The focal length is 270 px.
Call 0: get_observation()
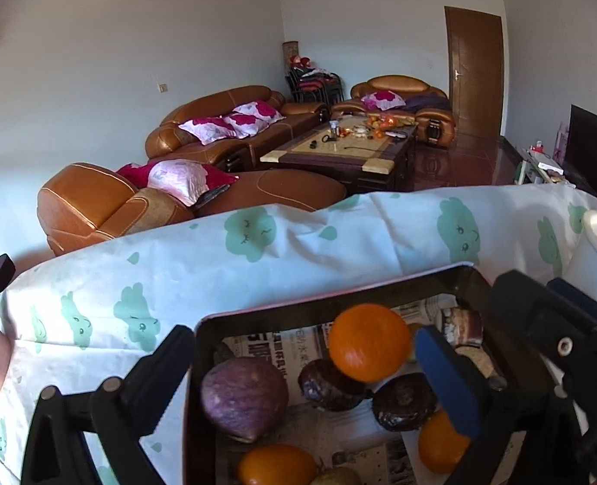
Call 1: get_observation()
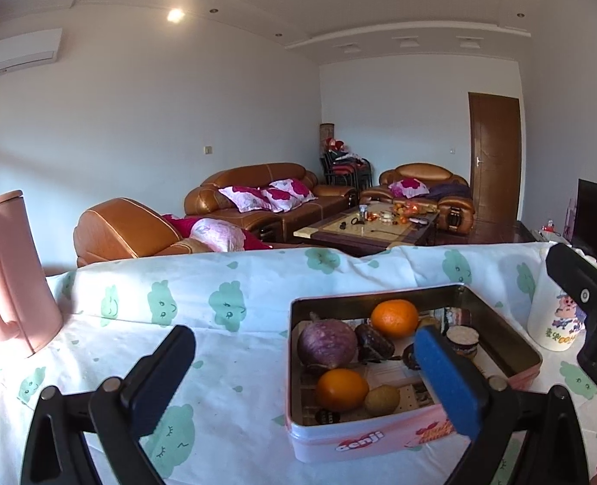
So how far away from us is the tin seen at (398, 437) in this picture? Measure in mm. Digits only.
123

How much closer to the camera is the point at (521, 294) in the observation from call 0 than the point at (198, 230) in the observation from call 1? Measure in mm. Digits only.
1276

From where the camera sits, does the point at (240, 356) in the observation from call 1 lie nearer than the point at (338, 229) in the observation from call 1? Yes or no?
Yes.

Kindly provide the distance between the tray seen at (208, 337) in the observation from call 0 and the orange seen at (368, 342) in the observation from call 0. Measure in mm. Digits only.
103

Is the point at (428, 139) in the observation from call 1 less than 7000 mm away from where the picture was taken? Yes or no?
Yes.

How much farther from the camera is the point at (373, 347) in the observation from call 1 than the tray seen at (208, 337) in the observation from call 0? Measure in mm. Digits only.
49

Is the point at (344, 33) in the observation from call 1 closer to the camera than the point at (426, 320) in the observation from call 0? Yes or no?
No.

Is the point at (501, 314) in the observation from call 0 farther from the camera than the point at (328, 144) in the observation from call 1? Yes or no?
No.

